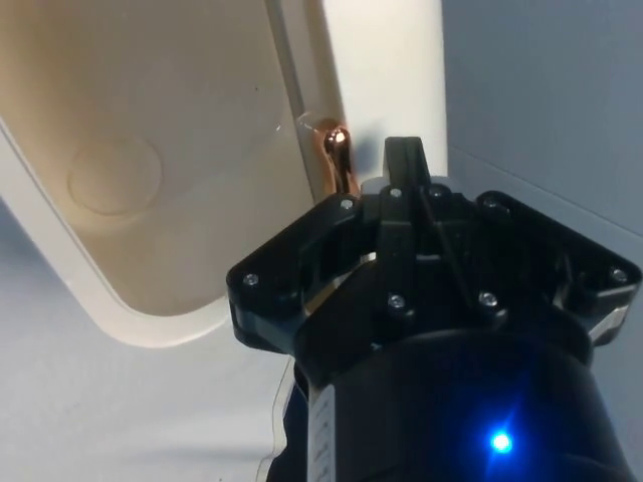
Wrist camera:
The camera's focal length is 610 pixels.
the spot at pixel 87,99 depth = 450 mm
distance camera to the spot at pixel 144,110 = 477 mm
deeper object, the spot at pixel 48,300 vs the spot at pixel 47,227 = the spot at pixel 48,300
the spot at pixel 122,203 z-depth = 502 mm
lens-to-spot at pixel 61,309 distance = 519 mm
